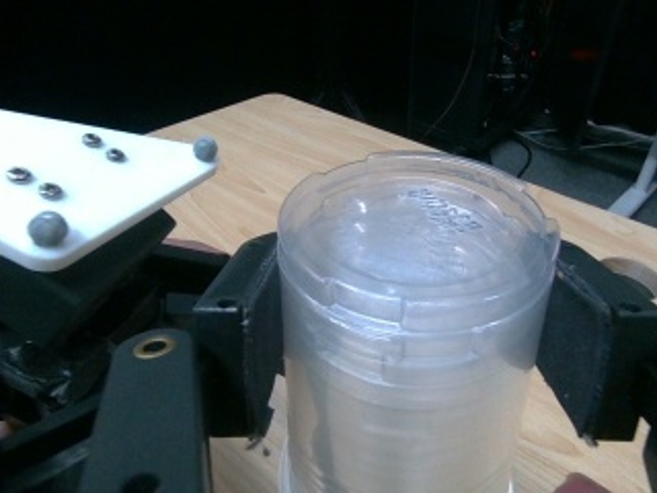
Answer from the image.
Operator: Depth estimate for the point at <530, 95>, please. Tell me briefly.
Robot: From the lens, the point at <530, 95> is about 1.896 meters away.
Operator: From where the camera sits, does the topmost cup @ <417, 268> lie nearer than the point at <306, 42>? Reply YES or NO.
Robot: YES.
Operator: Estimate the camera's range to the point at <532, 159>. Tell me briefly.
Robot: Measured from the camera, the point at <532, 159> is 1.770 meters away.
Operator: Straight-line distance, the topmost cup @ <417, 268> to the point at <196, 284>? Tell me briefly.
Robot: distance from the topmost cup @ <417, 268> to the point at <196, 284> is roughly 0.116 meters
